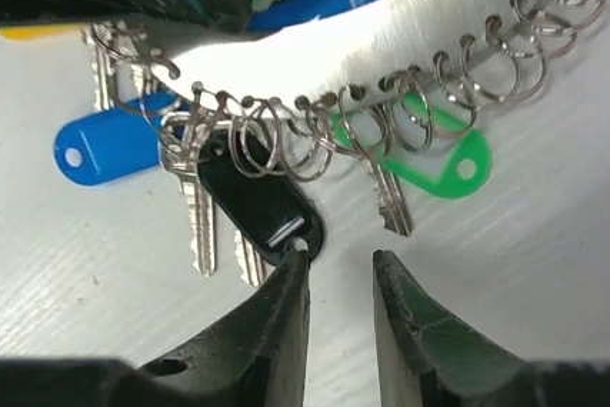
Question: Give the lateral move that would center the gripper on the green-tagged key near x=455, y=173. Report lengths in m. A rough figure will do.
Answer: I'd say 0.03 m to the right.

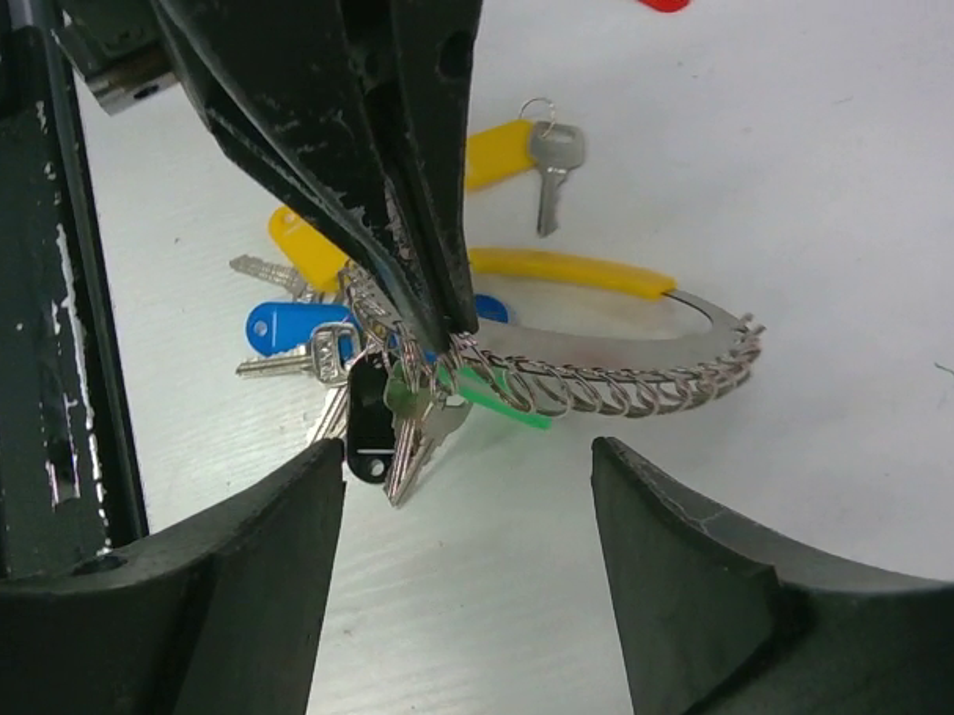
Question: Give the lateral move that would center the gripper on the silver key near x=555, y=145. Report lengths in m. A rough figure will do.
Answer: I'd say 0.04 m to the right.

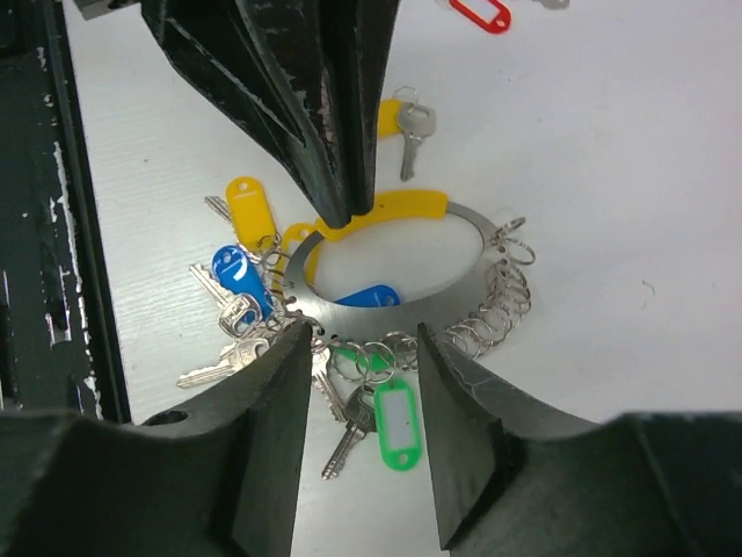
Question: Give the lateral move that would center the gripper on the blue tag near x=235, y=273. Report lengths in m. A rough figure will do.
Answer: I'd say 0.07 m to the left.

